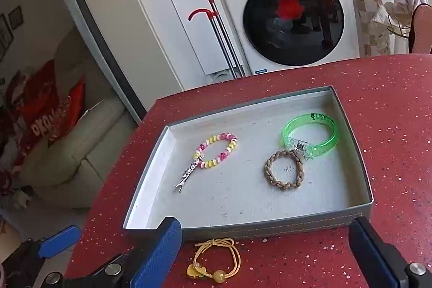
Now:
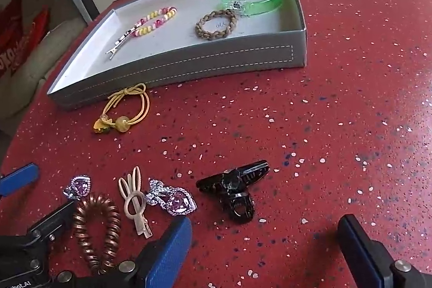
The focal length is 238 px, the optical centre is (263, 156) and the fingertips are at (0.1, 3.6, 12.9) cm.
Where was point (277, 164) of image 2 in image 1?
out of view
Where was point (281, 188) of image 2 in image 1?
out of view
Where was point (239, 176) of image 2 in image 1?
out of view
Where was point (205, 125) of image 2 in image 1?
[296, 282]
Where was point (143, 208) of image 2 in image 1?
out of view
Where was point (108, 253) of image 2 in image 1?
out of view
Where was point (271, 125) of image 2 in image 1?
[348, 281]
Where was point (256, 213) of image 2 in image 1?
out of view
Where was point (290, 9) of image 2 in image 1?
[348, 150]
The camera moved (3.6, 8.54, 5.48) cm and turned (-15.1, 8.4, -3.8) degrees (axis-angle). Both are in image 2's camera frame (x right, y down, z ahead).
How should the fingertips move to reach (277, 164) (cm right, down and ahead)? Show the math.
In image 1: out of view, so can't triangulate
Depth by eye: about 14.7 cm
Right of the camera = (x - centre x) * depth / focal length = (277 - 263) * 14.7 / 238 = 0.9 cm
Down from the camera = (y - centre y) * depth / focal length = (164 - 156) * 14.7 / 238 = 0.5 cm
Offset = (right, down, depth) - fingertips = (0.9, 0.5, 14.7) - (0.1, 3.6, 12.9) = (0.8, -3.1, 1.8) cm
Between the fingers? no
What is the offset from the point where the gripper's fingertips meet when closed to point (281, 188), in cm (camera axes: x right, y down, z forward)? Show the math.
In image 1: out of view, so can't triangulate
Depth by eye: about 13.9 cm
Right of the camera = (x - centre x) * depth / focal length = (281 - 263) * 13.9 / 238 = 1.1 cm
Down from the camera = (y - centre y) * depth / focal length = (188 - 156) * 13.9 / 238 = 1.9 cm
Offset = (right, down, depth) - fingertips = (1.1, 1.9, 13.9) - (0.1, 3.6, 12.9) = (1.0, -1.7, 1.0) cm
Between the fingers? maybe
